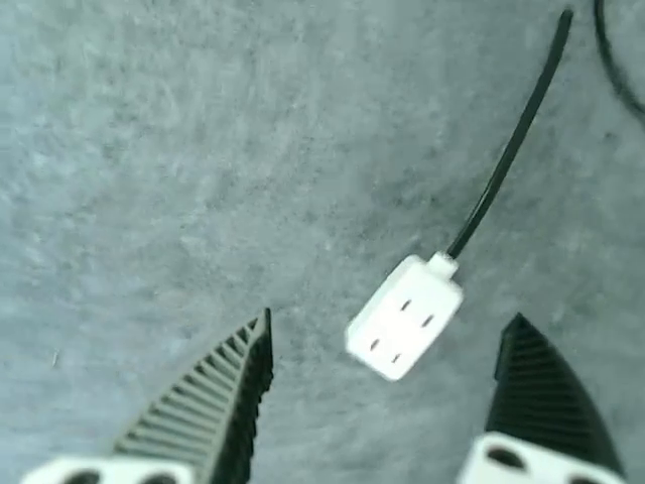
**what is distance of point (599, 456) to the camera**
The camera is 7.6 centimetres from point (599, 456).

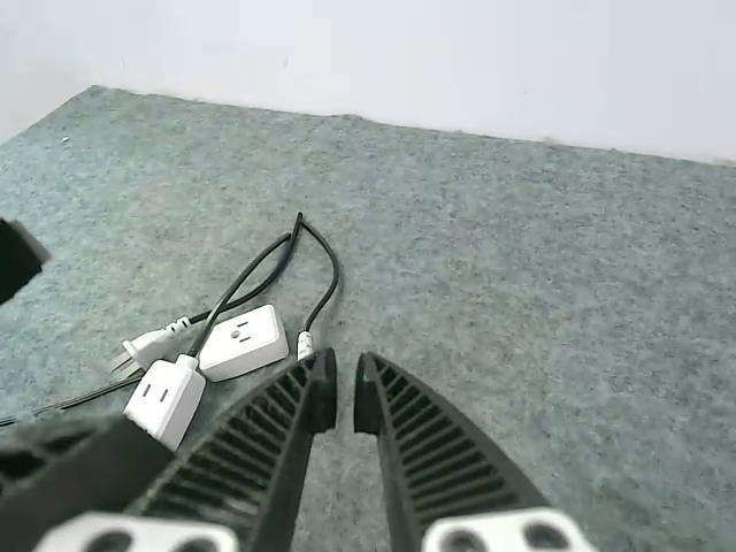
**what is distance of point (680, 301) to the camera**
The camera is 30.0 centimetres from point (680, 301).

